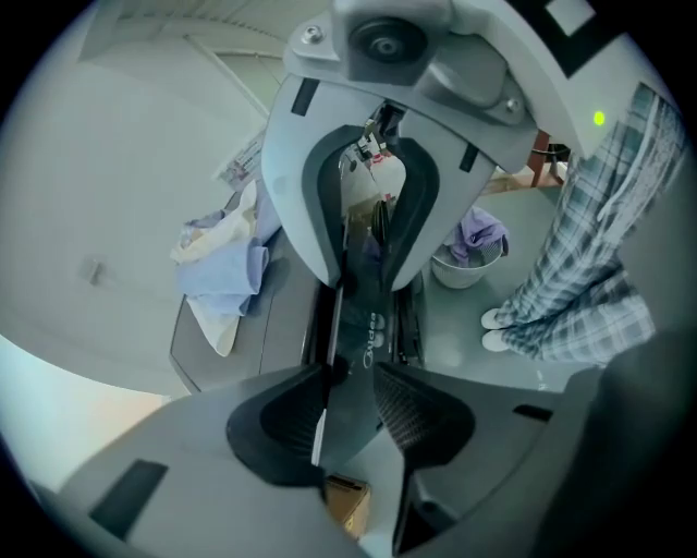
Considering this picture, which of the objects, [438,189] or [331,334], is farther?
[331,334]

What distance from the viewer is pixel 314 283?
11.9cm

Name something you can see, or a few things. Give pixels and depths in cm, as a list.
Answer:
- drawer (366, 327): 11.1 cm

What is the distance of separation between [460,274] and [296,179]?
2.553 feet

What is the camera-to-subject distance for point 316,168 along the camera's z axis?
0.251 feet

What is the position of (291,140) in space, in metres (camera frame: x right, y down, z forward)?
(-0.027, -0.071, 0.064)

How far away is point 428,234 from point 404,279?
0.120 feet

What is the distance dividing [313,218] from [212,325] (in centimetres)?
16.5

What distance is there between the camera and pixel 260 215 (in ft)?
0.575

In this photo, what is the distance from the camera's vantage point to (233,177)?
29.5 cm

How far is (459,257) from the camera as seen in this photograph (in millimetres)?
781

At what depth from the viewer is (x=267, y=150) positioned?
69 mm

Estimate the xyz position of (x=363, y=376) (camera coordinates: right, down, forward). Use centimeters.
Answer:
(1.1, 6.3, 10.0)

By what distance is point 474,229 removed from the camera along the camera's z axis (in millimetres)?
631

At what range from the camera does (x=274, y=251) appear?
0.162m

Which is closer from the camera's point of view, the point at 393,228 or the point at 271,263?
the point at 393,228

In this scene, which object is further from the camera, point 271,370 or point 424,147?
point 271,370

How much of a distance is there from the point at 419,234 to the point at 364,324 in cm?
7.0
